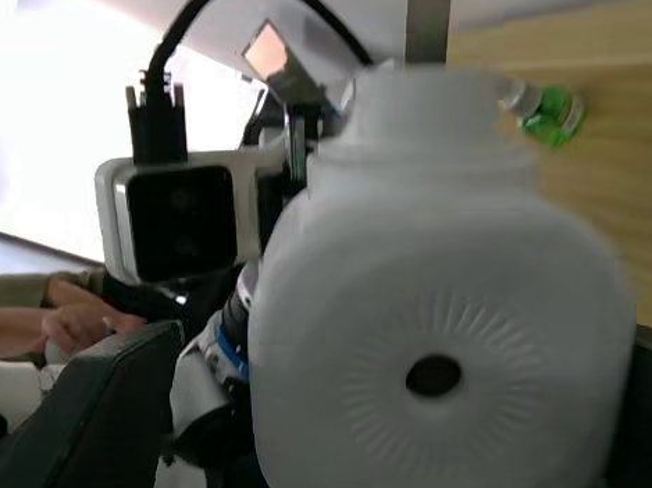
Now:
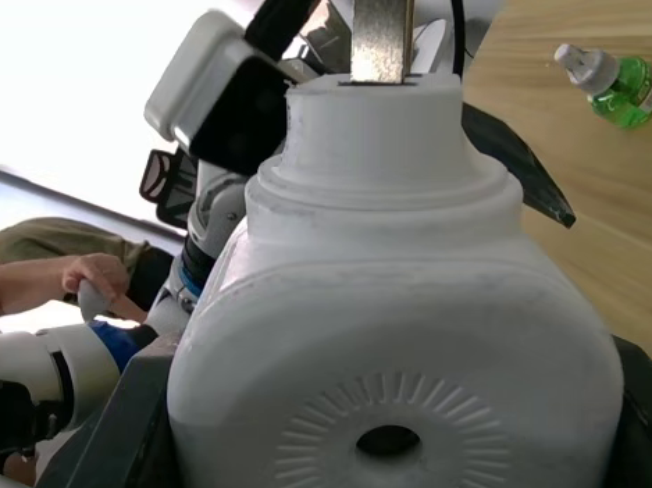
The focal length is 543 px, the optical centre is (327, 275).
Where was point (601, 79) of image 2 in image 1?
[527, 105]
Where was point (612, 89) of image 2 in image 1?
[538, 113]
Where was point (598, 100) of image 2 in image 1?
[527, 123]
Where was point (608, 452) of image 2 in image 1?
on the gripper
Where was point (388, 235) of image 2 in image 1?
moved
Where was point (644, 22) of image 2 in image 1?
[562, 56]
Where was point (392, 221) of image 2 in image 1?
moved
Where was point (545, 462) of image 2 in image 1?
on the gripper
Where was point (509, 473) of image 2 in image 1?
on the gripper
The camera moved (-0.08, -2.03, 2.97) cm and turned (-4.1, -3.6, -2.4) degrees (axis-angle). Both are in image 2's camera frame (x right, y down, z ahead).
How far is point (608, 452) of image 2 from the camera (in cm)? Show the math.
Match in image 1: it moves with the camera, so can't triangulate
Depth: about 6.8 cm
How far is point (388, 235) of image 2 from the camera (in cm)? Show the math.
Match in image 1: it moved, so can't triangulate
Depth: about 6.2 cm
